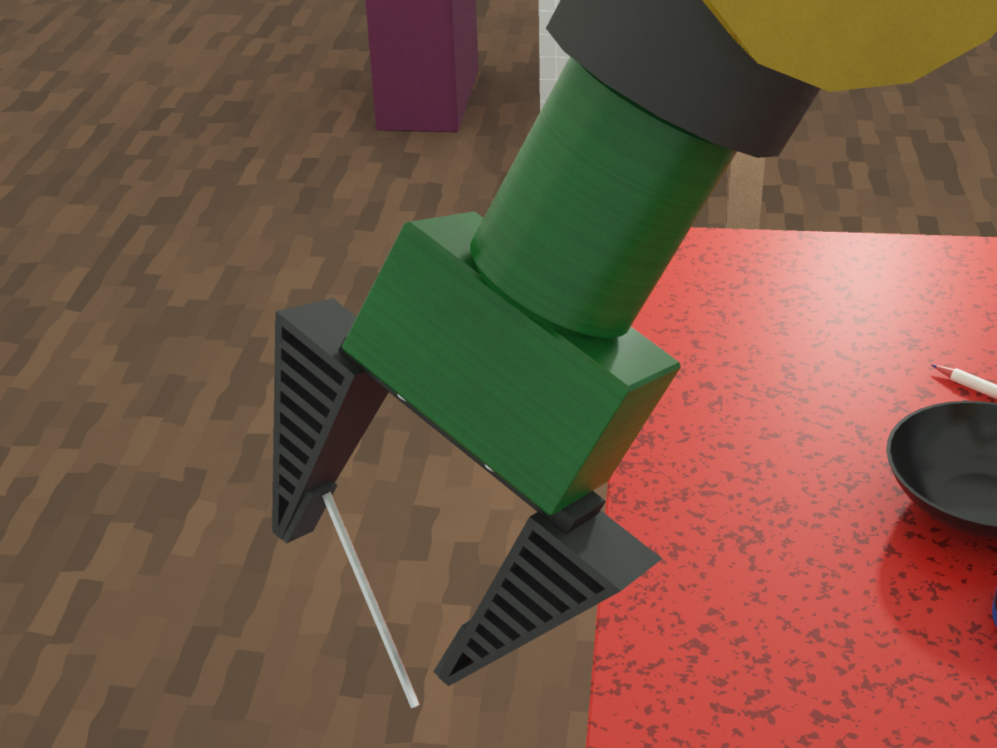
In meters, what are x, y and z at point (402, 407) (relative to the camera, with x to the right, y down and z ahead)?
(-0.177, 0.062, 2.578)

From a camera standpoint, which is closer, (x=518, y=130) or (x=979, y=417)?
(x=979, y=417)

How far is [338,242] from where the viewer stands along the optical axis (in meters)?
3.101

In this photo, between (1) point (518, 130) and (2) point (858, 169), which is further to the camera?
(1) point (518, 130)

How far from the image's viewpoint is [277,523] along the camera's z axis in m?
0.451

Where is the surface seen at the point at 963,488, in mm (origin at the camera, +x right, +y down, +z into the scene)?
(352, 87, 1057)

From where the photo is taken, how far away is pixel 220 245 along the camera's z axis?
3103mm

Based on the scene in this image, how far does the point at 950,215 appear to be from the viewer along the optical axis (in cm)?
312.6

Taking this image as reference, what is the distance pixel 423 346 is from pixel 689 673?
57.5cm

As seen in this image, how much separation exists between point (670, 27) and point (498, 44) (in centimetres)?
381.4

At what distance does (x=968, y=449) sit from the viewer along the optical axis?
3.555ft

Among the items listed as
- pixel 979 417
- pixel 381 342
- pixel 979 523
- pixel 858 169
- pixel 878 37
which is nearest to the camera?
pixel 878 37

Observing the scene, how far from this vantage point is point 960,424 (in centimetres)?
108.6

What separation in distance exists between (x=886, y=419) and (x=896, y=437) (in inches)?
3.29

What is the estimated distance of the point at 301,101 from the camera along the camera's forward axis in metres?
3.743

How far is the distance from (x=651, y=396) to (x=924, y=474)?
28.70 inches

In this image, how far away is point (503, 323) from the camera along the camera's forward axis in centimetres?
38.4

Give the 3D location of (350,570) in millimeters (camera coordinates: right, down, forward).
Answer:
(-236, 312, 2218)

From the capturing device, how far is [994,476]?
106.8 centimetres

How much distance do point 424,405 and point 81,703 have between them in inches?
69.43

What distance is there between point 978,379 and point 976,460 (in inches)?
4.22

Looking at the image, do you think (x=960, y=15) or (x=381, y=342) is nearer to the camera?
(x=960, y=15)

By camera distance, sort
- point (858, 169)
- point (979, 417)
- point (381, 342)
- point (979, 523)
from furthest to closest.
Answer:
point (858, 169) → point (979, 417) → point (979, 523) → point (381, 342)
